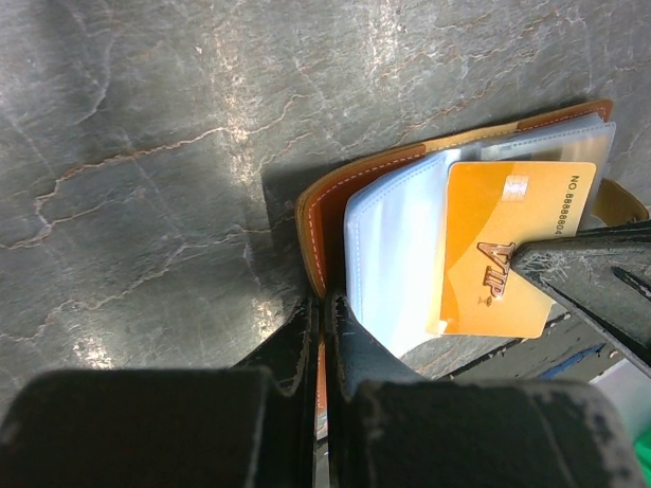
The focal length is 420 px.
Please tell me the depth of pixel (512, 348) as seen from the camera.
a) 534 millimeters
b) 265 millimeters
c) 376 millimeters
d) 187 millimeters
b) 265 millimeters
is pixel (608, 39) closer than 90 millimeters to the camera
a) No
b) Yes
a) No
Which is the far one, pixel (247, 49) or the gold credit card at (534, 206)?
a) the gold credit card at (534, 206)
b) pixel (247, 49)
a) the gold credit card at (534, 206)
